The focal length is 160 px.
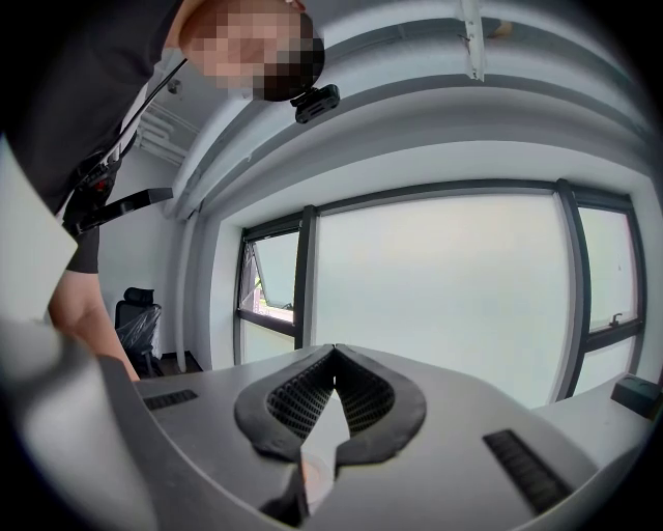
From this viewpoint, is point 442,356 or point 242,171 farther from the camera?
point 242,171

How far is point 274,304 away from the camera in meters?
1.533

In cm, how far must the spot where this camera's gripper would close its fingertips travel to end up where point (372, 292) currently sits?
80.7

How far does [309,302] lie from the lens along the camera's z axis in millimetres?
1011

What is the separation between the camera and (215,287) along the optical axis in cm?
125.8

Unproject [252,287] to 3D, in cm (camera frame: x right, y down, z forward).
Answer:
(-88.0, 24.0, 157.4)

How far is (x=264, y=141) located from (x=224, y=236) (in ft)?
3.411

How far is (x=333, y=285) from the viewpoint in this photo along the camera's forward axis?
3.304ft

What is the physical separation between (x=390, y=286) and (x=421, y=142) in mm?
701

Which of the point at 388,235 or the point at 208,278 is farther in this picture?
the point at 208,278

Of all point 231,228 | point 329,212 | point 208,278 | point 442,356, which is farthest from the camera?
point 231,228

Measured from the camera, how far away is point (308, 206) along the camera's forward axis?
3.517ft

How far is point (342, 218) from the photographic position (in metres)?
1.034

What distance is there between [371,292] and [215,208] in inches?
72.81

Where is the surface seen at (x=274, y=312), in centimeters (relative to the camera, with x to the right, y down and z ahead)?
(-61.7, 48.7, 152.7)

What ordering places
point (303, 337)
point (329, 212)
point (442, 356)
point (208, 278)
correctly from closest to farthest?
point (442, 356), point (303, 337), point (329, 212), point (208, 278)

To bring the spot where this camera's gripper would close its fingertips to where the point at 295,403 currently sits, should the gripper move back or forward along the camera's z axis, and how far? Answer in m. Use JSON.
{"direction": "back", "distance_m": 0.045}

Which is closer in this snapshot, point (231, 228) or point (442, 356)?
point (442, 356)

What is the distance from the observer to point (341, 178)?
753 mm

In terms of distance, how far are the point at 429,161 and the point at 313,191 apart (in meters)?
0.632

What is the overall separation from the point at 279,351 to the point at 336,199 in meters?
1.237

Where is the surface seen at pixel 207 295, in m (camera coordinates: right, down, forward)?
(-1.225, 0.286, 1.273)

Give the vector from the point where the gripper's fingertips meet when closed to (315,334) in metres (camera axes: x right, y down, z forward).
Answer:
(-0.119, 0.419, 0.914)

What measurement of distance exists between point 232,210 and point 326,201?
2.830 ft

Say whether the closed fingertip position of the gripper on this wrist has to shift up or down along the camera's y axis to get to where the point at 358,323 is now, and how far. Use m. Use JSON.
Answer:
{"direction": "down", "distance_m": 0.287}

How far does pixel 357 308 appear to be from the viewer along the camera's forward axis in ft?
2.968

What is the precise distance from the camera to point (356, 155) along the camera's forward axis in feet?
2.057
